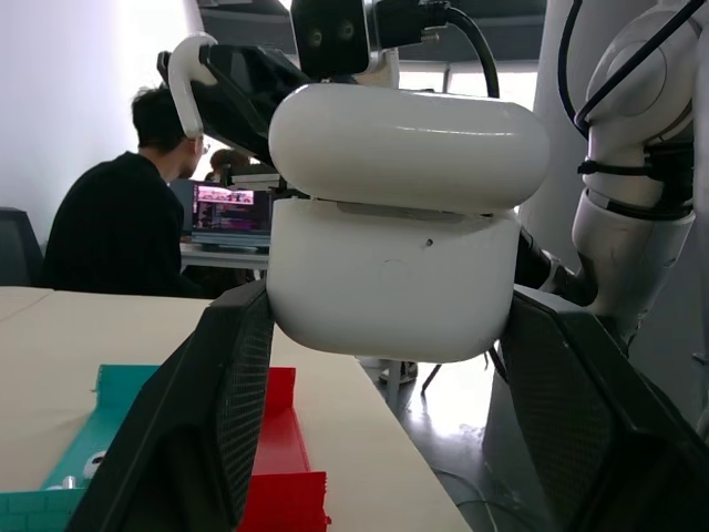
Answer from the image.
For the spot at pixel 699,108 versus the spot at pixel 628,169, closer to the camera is the spot at pixel 699,108.
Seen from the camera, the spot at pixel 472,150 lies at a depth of 2.8 inches.
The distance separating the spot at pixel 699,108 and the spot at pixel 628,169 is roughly 2.2 inches.
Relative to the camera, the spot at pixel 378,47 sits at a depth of 8.3 inches.
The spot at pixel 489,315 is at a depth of 3.4 inches.
